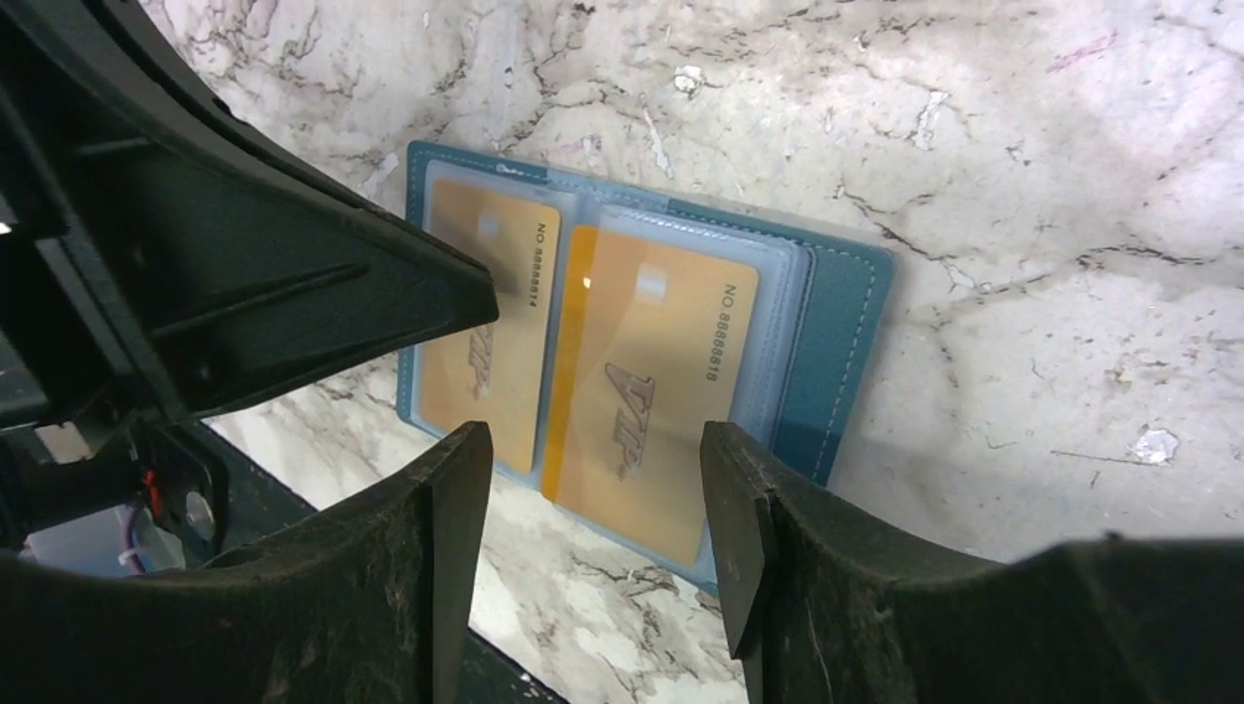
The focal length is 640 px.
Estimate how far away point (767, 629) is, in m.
0.093
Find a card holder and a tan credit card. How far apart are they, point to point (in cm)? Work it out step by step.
Card holder: pixel (701, 316), depth ≈ 16.0 cm
Tan credit card: pixel (659, 299), depth ≈ 16.5 cm
Difference in the image plane ≈ 1.1 cm
Depth difference = 16.5 − 16.0 = 0.5 cm
Straight-line distance = √(difference in the image plane² + depth difference²) = √(1.1² + 0.5²) = 1.2 cm
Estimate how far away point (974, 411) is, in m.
0.140
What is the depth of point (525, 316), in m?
0.191
